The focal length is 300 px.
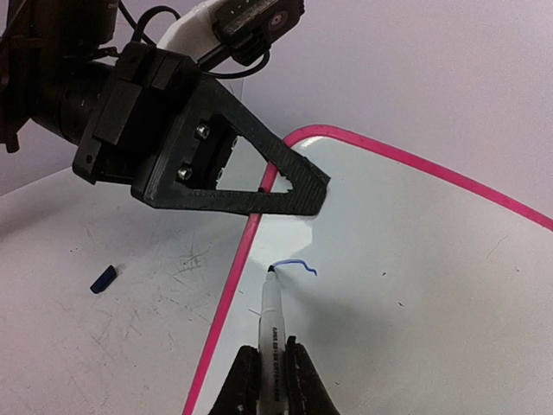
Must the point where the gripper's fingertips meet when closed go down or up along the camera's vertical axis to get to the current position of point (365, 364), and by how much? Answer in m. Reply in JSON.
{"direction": "down", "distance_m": 0.030}

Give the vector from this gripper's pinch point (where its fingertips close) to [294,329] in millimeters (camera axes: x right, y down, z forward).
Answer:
(10, 11, 49)

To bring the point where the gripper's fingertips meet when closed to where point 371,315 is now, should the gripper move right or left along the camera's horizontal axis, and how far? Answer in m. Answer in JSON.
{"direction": "right", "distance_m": 0.048}

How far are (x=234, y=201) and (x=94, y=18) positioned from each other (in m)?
0.136

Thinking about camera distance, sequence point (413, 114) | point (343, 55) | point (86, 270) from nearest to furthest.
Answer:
point (86, 270)
point (413, 114)
point (343, 55)

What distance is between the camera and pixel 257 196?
139 millimetres

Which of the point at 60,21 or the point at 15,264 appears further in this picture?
the point at 15,264

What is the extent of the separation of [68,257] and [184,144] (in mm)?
335

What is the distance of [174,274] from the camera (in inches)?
14.32

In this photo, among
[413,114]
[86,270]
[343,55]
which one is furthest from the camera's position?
[343,55]

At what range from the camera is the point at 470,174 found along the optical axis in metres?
0.461

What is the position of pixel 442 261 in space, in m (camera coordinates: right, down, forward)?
(0.085, 0.026, 0.128)

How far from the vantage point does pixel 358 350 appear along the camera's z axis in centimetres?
13.6

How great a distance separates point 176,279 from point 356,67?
0.511 meters

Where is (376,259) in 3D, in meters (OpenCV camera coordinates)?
(0.051, 0.025, 0.135)

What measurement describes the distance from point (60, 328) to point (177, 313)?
145 millimetres

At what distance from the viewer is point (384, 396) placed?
13.2cm

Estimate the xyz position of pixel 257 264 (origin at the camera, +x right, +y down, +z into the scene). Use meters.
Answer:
(-0.006, 0.028, 0.147)

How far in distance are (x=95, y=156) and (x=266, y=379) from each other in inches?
4.23

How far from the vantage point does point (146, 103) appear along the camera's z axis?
4.47 inches

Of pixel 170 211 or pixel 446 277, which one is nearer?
pixel 446 277

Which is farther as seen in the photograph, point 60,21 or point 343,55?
point 343,55

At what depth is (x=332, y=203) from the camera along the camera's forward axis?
0.139m

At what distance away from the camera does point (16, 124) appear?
14.2cm

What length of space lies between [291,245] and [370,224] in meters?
0.039

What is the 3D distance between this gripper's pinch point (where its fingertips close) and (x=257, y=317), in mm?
54

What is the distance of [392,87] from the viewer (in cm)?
50.7
